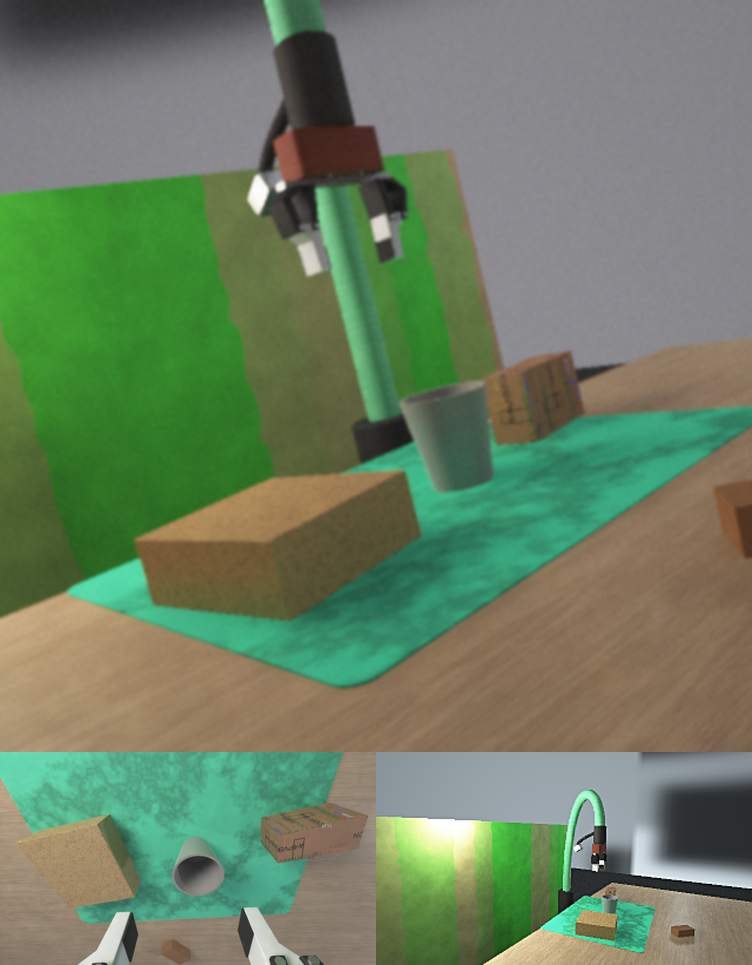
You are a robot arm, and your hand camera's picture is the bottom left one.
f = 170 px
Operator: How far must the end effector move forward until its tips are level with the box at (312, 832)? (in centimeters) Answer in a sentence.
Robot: Only counting the approach direction, the box at (312, 832) is forward of the fingertip plane by 12.4 centimeters.
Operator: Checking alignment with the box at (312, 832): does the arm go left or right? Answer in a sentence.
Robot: Horizontally, the box at (312, 832) is offset from the gripper to the right.
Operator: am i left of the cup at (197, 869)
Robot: Yes
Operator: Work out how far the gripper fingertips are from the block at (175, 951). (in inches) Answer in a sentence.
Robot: The Euclidean distance from the gripper fingertips to the block at (175, 951) is 14.3 inches.
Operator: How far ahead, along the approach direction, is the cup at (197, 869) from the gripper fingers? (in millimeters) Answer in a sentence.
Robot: Ignoring sideways offset, the cup at (197, 869) is ahead of the fingertips along the gripper's axis by 173 millimeters.
